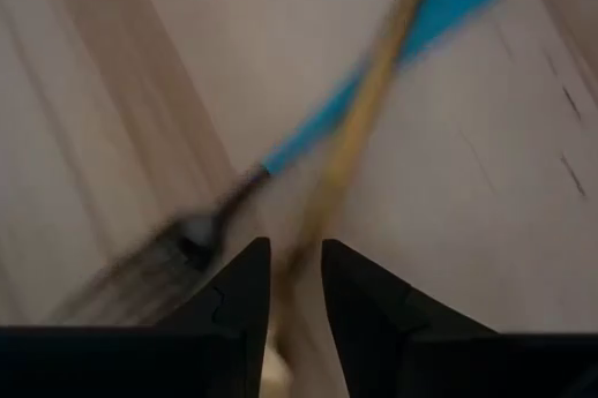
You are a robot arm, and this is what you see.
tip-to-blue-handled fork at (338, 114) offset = Right: 1 cm, up: 4 cm, forward: 2 cm
